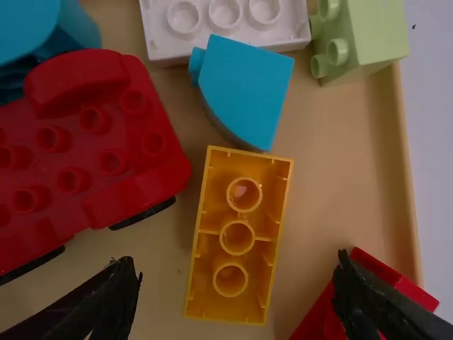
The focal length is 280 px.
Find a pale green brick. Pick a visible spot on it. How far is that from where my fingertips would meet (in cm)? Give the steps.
Where the fingertips would meet: pixel (233, 273), depth ≈ 9.5 cm
Pale green brick: pixel (368, 36), depth ≈ 9.7 cm
Forward = object depth − fingertip depth = 9.7 − 9.5 = 0.2 cm
Right of the fingertips ≈ 4.7 cm
Down from the fingertips ≈ -8.2 cm
Distance = √(forward² + right² + down²) = √(0.2² + 4.7² + (-8.2)²) = 9.5 cm
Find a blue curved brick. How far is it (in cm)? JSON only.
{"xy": [248, 88], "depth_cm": 9.5}
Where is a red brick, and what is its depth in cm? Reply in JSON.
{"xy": [318, 312], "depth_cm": 12.7}
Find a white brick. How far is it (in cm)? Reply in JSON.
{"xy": [226, 21], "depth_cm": 11.2}
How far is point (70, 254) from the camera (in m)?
0.12
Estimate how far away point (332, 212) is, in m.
0.13
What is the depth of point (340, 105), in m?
0.13
